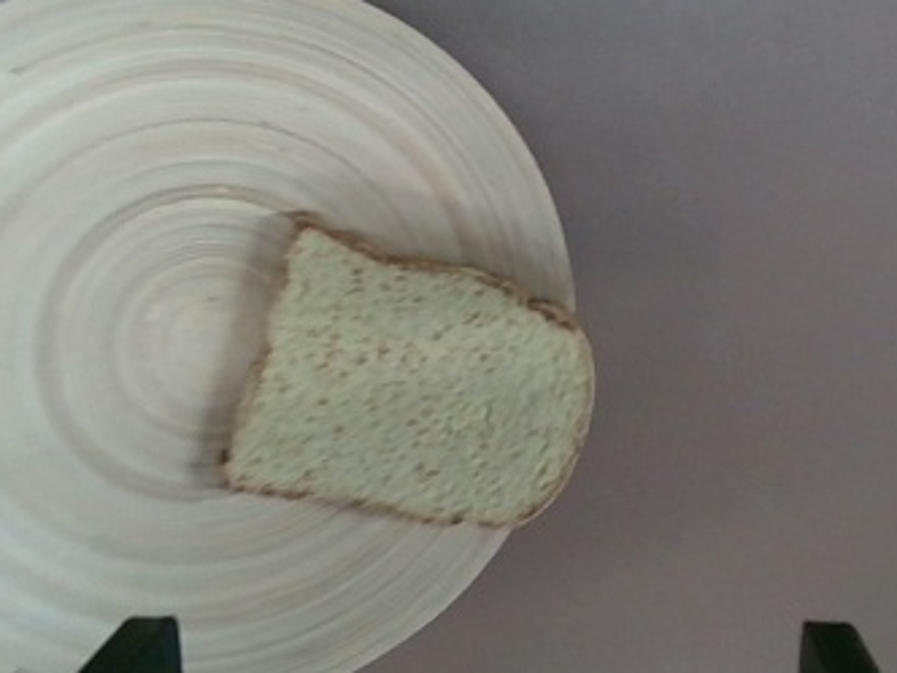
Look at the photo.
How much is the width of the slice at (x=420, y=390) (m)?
Roughly 0.142 m.
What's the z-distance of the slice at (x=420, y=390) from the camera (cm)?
Roughly 44.8 cm.
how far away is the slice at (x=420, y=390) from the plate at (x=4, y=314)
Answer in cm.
Roughly 16.6 cm.
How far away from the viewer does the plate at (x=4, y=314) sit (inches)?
Roughly 16.0 in.
